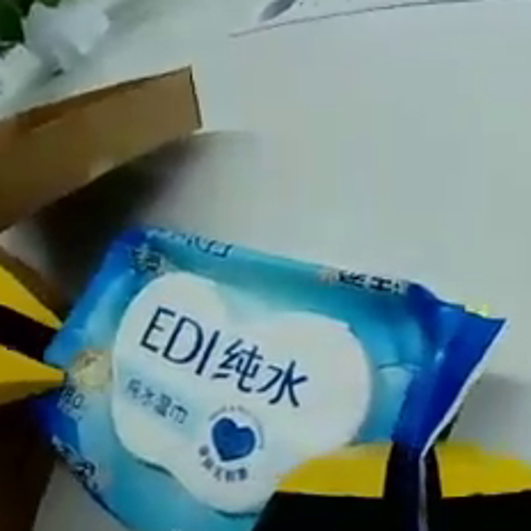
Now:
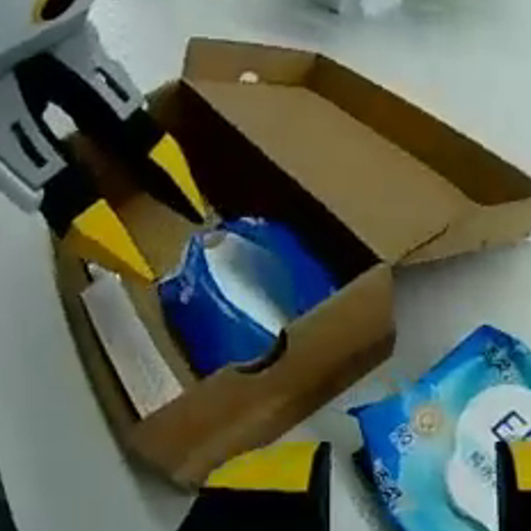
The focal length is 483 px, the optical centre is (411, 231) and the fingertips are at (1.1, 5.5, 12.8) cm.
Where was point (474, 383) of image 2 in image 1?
[125, 301]
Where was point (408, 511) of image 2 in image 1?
[107, 485]
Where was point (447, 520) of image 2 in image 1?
[141, 478]
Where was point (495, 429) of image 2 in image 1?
[145, 340]
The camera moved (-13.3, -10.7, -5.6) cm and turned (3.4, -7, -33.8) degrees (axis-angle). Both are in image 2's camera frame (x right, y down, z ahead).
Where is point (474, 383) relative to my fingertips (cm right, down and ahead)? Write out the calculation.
Same point in image 1: (125, 301)
Lens distortion: too large to triangulate
Depth ≈ 24.7 cm
Right of the camera ≈ 3.4 cm
Down from the camera ≈ 8.1 cm
Offset = (right, down, depth) - fingertips = (3.4, 8.1, 24.7) - (1.1, 5.5, 12.8) = (2.3, 2.6, 11.9) cm
Between the fingers? no
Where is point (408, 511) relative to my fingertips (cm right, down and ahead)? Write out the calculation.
Same point in image 1: (107, 485)
Lens distortion: too large to triangulate
Depth ≈ 20.4 cm
Right of the camera ≈ -0.1 cm
Down from the camera ≈ 13.5 cm
Offset = (right, down, depth) - fingertips = (-0.1, 13.5, 20.4) - (1.1, 5.5, 12.8) = (-1.2, 8.0, 7.6) cm
Between the fingers? no
